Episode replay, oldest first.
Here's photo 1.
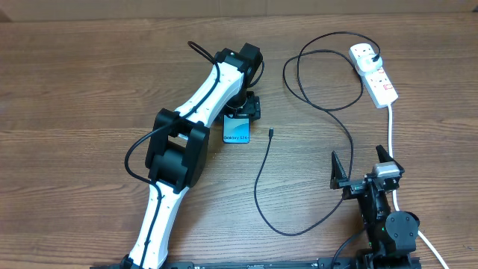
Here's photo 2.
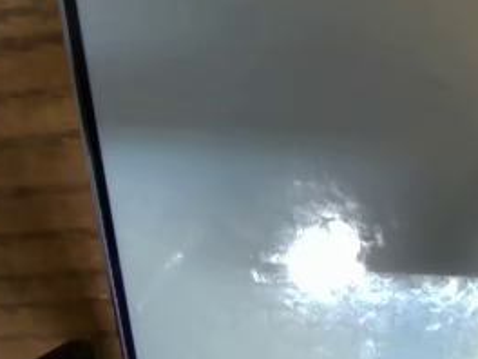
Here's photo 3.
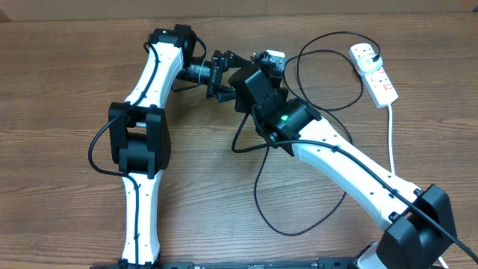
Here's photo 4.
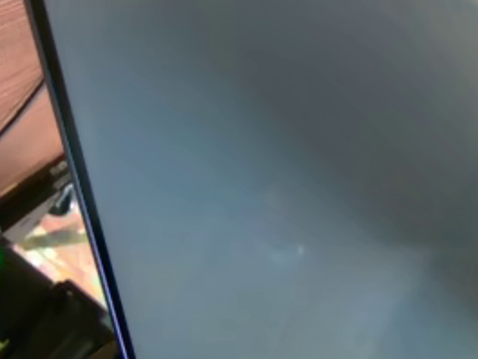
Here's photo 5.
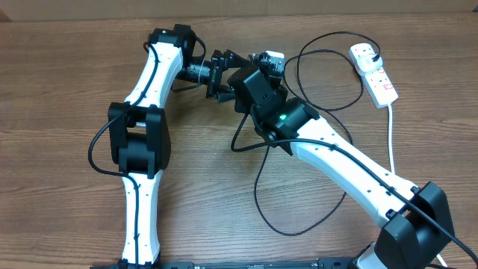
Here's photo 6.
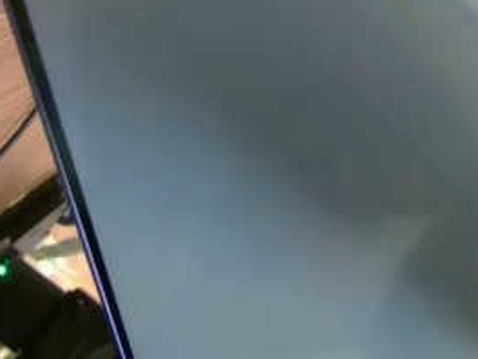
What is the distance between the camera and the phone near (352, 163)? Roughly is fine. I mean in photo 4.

approx. 7cm

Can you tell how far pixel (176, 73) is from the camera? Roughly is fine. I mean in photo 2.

approx. 7cm

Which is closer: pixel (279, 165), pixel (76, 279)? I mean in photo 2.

pixel (279, 165)

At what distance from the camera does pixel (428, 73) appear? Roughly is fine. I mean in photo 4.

approx. 6cm

